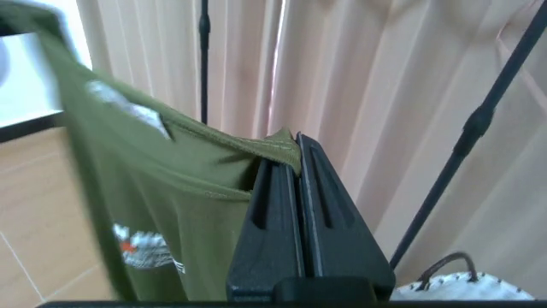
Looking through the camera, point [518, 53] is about 0.401 meters away.
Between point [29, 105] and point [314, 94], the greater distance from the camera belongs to point [29, 105].
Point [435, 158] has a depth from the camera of 0.738 meters.
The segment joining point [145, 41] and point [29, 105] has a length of 0.935 meters.
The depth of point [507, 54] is 0.557 meters.
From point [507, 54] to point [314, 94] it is 0.468 meters.
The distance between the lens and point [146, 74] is 1.449 meters.
